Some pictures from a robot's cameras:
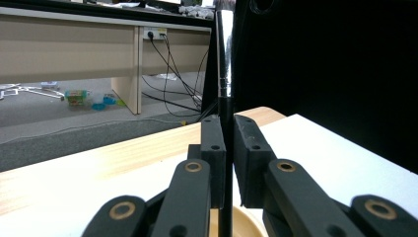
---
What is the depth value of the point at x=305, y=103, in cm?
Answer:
104.1 cm
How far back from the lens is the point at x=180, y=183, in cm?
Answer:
6.2 cm
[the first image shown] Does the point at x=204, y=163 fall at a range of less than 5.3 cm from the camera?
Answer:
no
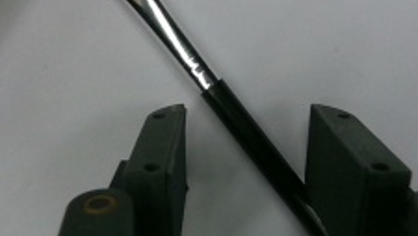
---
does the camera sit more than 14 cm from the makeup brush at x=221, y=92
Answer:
no
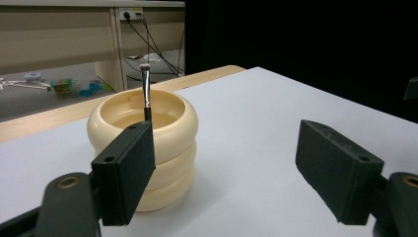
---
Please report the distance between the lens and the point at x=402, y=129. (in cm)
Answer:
41.7 cm
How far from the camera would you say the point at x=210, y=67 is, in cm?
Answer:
147.6 cm
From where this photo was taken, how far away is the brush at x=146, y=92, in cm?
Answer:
22.9 cm
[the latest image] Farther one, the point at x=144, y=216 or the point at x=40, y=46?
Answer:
the point at x=40, y=46
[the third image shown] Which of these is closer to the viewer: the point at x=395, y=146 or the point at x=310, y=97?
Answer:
the point at x=395, y=146
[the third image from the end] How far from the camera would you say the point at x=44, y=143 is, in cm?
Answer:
128.2 cm
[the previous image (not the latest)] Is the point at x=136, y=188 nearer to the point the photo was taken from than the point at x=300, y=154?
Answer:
yes
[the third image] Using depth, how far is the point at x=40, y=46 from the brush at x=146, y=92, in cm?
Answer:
145.4 cm
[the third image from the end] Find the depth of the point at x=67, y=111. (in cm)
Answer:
161.2 cm
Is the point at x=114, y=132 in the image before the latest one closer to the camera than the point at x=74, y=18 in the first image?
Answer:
yes
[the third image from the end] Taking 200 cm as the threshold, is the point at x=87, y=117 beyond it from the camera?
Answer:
no
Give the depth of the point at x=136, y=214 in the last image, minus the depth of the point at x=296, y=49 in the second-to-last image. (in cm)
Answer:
10.4 cm
